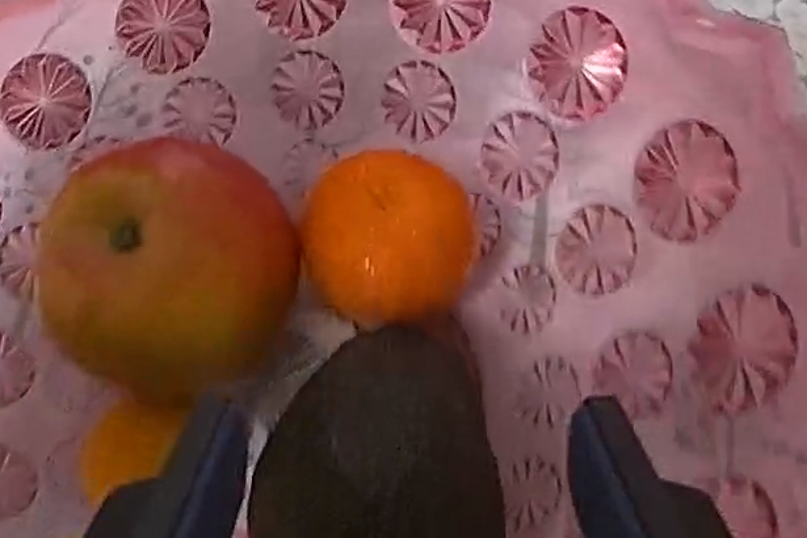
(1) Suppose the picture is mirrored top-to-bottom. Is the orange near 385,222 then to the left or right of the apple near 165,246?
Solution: right
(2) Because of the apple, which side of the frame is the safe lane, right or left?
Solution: right
